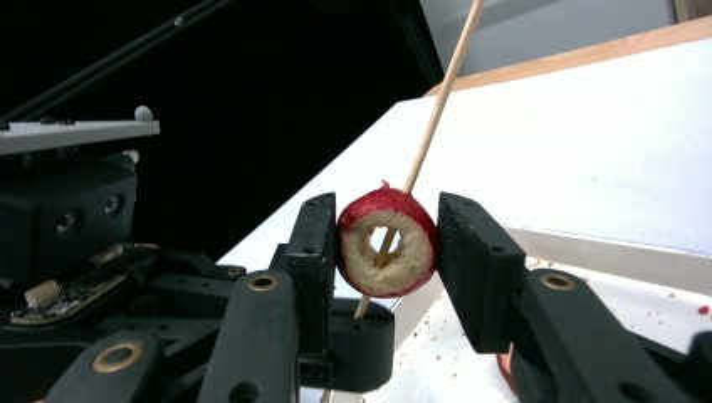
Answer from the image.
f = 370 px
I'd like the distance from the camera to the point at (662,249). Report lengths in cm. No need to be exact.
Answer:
approximately 15 centimetres
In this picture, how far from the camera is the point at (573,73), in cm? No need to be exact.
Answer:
approximately 36 centimetres
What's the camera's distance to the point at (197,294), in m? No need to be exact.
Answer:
approximately 0.13 metres
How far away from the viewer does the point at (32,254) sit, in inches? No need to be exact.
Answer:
approximately 4 inches
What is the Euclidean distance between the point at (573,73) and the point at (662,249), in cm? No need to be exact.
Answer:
approximately 27 centimetres
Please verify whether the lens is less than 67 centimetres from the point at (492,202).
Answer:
yes
